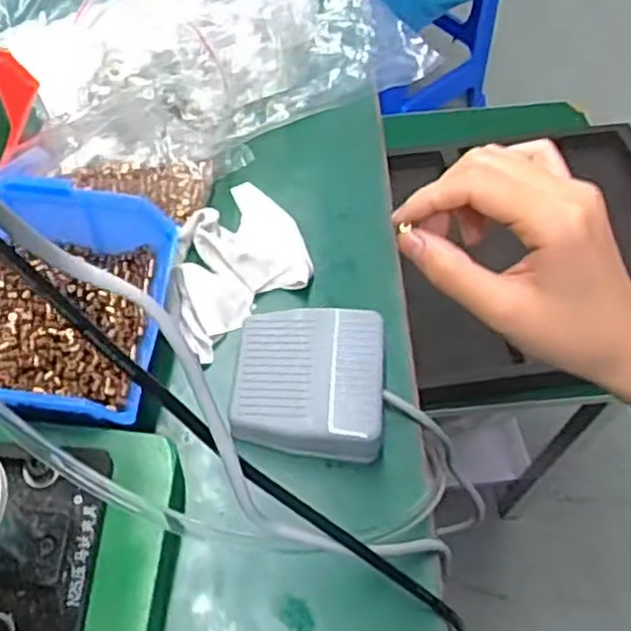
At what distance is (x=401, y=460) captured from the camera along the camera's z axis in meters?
0.393

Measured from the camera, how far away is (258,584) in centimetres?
35.3

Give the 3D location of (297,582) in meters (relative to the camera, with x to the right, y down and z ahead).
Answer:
(-0.010, 0.127, 0.353)

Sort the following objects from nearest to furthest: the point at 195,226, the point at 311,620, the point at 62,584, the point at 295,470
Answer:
1. the point at 62,584
2. the point at 311,620
3. the point at 295,470
4. the point at 195,226

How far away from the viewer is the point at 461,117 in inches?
41.00

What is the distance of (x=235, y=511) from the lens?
36.7 cm

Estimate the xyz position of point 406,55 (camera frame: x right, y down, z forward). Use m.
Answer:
(0.072, -0.213, 0.582)

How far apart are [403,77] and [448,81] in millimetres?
1006

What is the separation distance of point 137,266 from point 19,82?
0.168m

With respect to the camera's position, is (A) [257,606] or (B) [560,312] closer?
(B) [560,312]

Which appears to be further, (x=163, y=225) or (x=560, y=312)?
(x=163, y=225)

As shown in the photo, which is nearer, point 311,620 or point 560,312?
point 560,312

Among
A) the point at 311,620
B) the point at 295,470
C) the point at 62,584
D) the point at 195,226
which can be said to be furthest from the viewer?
the point at 195,226

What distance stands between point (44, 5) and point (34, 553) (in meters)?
0.466

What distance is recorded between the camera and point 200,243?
0.436 m

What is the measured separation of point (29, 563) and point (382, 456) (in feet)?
0.618

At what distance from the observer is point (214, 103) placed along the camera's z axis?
48.9cm

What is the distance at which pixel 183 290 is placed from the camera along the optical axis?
1.398 ft

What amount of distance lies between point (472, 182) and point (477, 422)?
0.761 m

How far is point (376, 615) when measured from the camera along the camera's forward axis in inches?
13.58

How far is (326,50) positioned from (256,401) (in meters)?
0.326

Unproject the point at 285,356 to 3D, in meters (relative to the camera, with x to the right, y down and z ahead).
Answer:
(-0.018, 0.022, 0.395)

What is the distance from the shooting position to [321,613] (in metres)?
0.346
